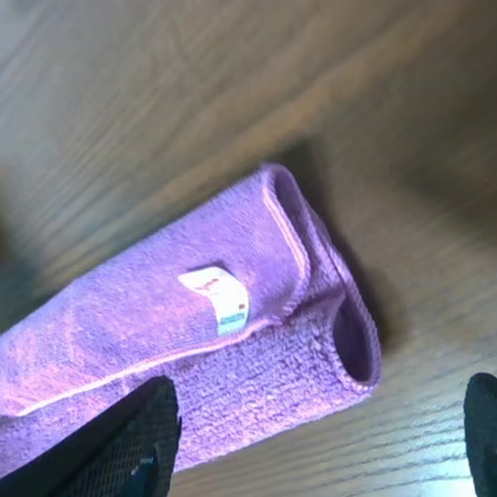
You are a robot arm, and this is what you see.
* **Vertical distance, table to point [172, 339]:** 1.7 centimeters
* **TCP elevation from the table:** 8.3 centimeters
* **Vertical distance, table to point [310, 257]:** 1.7 centimeters
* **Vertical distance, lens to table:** 16.3 centimeters
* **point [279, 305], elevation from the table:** 2.0 centimeters
